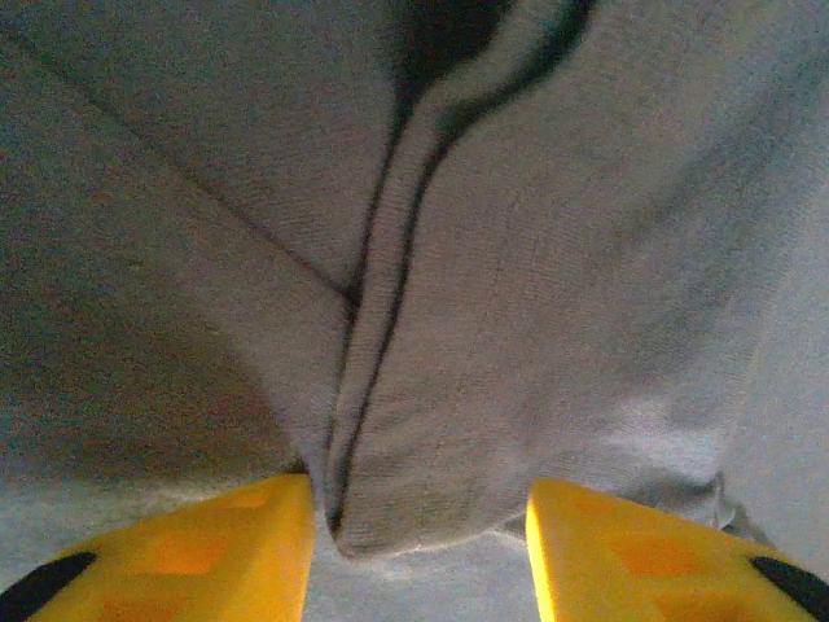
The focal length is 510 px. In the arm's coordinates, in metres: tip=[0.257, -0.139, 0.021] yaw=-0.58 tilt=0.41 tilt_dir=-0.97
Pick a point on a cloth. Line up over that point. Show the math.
Cloth: pixel (390, 429)
Going straight down, the gripper lands at: (400, 460)
Error right in the picture ≈ -0.002 m
Error up in the picture ≈ 0.009 m
Picture right, in the arm's axes = (cos(yaw), sin(yaw)) = (cos(-0.58), sin(-0.58)) = (0.836, -0.548)
Picture up, in the arm's axes = (-sin(yaw), cos(yaw)) = (0.548, 0.836)
Move = error right * picture right + error up * picture up = -0.002 * (0.836, -0.548) + 0.009 * (0.548, 0.836) = (0.003, 0.009) m
Goal = tip + move = (0.257, -0.139) + (0.003, 0.009) = (0.260, -0.130) m
Distance to move = sqrt(0.003^2 + 0.009^2) = 0.009 m
Lined up to begin with (within 0.02 m)? 0.009 < 0.02, so yes
